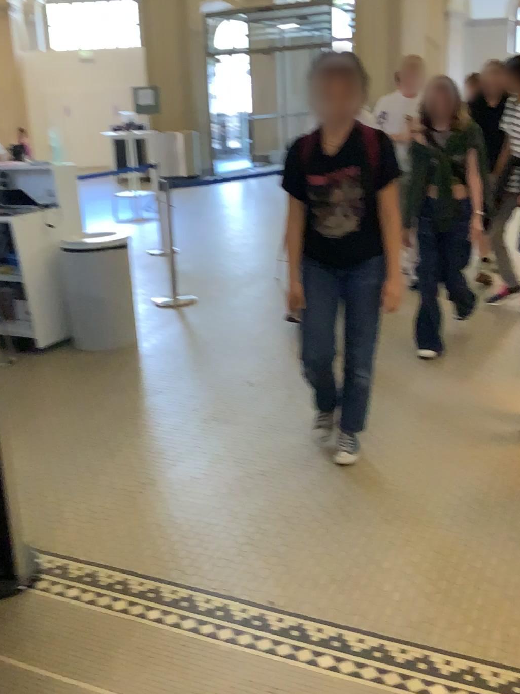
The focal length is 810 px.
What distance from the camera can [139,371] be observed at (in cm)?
470

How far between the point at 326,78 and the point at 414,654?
6.61 ft

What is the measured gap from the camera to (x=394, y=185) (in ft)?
11.7

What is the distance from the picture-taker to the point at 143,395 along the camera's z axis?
436 cm

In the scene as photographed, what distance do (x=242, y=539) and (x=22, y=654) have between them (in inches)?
34.1

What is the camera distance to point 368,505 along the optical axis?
3.12 metres

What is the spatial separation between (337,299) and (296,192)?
1.55 feet

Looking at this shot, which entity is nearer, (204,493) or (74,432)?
(204,493)

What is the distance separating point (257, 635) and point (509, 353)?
2888 mm

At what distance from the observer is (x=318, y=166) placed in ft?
10.4

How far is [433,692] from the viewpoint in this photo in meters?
2.16

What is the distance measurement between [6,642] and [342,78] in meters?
2.24

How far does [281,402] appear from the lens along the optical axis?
420 centimetres

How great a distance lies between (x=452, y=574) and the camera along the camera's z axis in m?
2.65

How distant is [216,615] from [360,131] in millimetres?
1851

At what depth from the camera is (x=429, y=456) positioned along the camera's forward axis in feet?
11.5

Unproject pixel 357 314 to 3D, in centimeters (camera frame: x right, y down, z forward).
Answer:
(40, -13, 335)

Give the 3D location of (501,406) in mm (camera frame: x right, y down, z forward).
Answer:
(1192, 292, 4041)

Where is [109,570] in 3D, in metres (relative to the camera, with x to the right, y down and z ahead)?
(-0.51, 0.76, 2.75)
